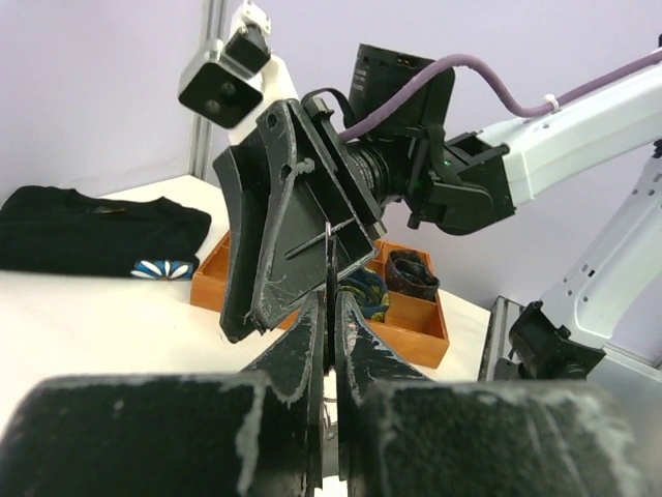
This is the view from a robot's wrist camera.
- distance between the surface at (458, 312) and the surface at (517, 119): 429 mm
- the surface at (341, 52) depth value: 741 mm
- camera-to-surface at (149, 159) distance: 821 mm
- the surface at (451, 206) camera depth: 297 mm
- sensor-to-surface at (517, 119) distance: 331 mm
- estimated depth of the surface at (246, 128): 259 mm
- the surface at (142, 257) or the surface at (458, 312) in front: The surface at (142, 257)
